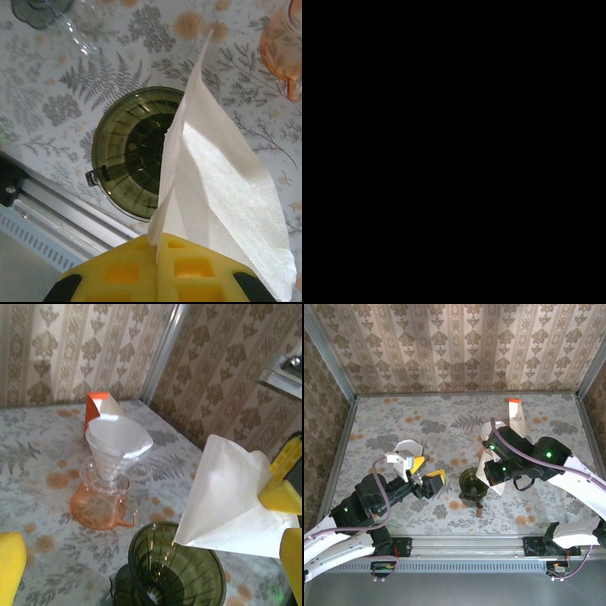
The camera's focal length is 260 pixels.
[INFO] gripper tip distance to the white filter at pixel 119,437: 32.5 cm
